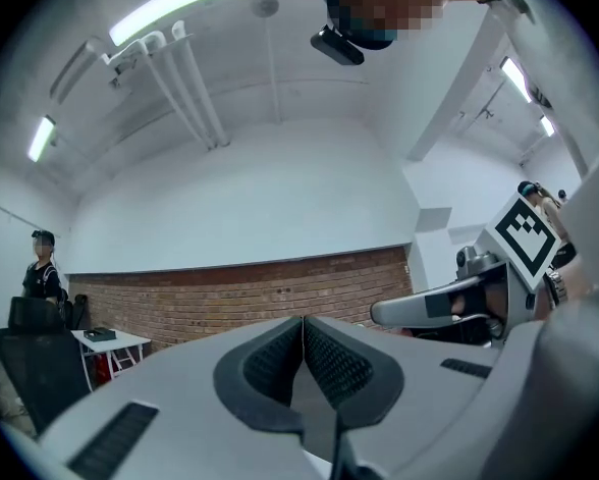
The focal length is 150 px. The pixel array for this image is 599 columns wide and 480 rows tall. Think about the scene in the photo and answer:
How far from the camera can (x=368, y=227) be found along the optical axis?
132.1 cm

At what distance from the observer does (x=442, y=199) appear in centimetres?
115.3

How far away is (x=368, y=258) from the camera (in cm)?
136.5

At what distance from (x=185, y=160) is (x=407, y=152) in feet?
9.437

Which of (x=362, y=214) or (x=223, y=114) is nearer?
(x=362, y=214)

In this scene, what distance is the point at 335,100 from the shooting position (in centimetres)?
150.9

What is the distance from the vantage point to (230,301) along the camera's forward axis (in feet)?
4.173

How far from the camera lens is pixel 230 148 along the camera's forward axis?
188.4 cm

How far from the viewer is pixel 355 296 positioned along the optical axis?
4.082ft

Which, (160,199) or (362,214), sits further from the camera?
(160,199)

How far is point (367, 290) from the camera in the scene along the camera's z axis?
4.110 ft

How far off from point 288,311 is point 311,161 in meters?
1.583

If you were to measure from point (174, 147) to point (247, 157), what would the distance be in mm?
1263

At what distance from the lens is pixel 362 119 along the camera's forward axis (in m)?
1.728

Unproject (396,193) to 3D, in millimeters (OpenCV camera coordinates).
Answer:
(1037, -505, 1461)

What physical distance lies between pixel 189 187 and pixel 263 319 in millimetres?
1747

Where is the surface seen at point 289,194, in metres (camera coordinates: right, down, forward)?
(-0.096, -0.455, 1.499)

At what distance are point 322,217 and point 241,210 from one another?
0.776 meters

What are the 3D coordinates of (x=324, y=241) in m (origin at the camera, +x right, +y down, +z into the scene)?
(0.210, 0.008, 1.294)

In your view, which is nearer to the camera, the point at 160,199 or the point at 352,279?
the point at 352,279

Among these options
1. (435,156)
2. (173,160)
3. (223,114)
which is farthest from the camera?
(173,160)

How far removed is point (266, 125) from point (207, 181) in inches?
42.21

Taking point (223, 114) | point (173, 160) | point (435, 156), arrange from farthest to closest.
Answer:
point (173, 160) → point (223, 114) → point (435, 156)
